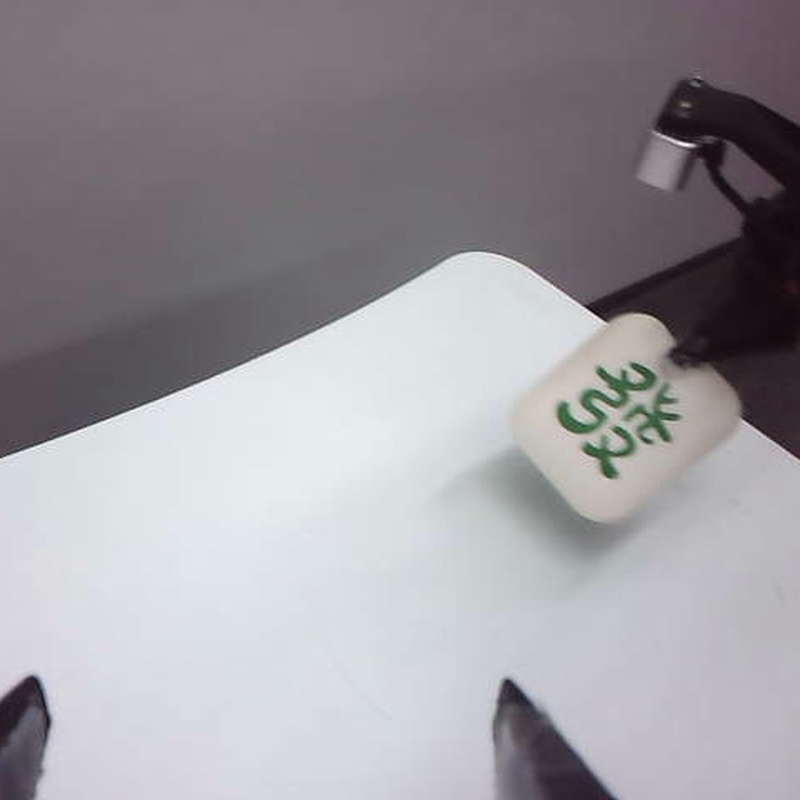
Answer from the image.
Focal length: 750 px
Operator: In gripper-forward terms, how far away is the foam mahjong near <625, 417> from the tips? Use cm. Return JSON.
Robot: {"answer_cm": 27.6}
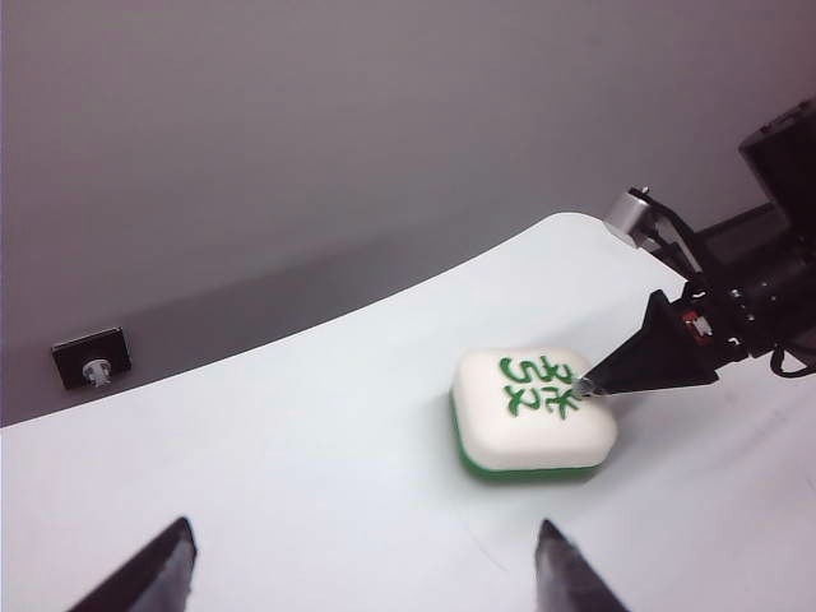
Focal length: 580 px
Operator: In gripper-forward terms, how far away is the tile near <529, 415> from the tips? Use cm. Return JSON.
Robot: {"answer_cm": 22.8}
